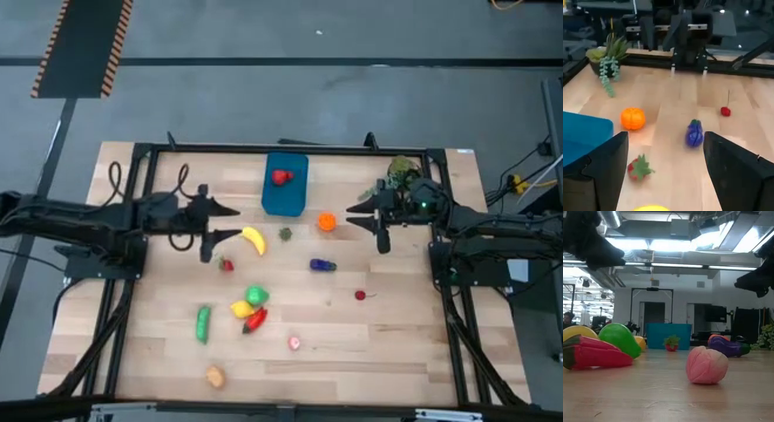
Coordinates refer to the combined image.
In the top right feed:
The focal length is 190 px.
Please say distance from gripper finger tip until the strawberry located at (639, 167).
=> It's 203 mm.
